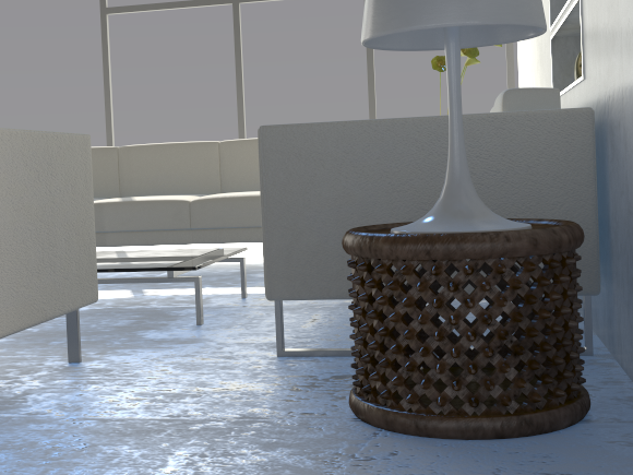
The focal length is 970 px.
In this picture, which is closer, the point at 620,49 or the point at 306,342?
the point at 620,49

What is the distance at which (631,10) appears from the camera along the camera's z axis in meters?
1.89

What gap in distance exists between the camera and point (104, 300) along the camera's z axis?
3.76m

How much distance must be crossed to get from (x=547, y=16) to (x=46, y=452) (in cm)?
270

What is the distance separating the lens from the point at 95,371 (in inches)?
93.7

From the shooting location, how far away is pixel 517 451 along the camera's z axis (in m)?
1.62

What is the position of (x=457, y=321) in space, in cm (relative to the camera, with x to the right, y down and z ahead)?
(24, 14, 169)

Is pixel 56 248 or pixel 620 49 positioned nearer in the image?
pixel 620 49

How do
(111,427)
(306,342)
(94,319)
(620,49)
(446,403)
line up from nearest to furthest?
(446,403) → (111,427) → (620,49) → (306,342) → (94,319)

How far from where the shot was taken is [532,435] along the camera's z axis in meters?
1.70

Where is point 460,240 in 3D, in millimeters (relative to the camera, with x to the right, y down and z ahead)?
(242, 5, 1663)

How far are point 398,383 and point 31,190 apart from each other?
3.07 ft

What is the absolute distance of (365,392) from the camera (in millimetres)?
1818

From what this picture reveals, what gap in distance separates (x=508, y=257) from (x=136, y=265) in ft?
5.59

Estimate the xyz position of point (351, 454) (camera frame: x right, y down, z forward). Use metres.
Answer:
(0.06, 0.36, 1.63)

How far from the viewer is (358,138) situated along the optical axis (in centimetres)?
237

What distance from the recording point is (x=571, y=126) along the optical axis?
2.29m

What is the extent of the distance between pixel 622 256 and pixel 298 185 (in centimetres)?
77

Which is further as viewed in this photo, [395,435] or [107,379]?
[107,379]

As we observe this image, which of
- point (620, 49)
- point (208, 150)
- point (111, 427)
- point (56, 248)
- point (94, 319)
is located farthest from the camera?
point (208, 150)

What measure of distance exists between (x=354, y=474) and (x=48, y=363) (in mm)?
1250

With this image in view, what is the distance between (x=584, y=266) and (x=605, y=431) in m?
0.66

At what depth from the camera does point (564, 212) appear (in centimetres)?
231
